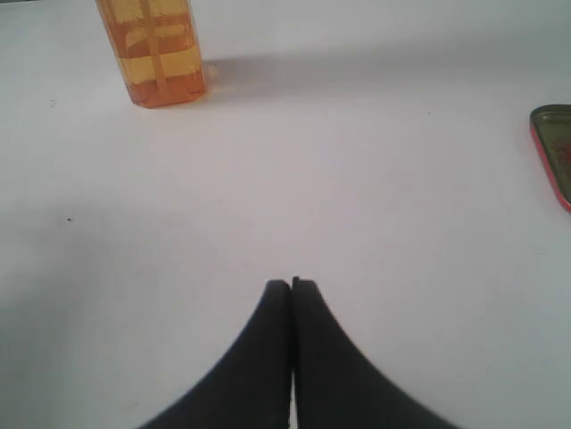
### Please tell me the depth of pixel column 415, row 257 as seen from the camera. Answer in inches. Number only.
11.1

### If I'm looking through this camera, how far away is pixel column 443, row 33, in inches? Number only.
20.5

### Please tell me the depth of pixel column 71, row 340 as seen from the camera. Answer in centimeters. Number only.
25.4

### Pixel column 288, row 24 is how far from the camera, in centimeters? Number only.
55.9

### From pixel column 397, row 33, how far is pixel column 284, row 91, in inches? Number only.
7.1

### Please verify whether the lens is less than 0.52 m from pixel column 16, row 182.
yep

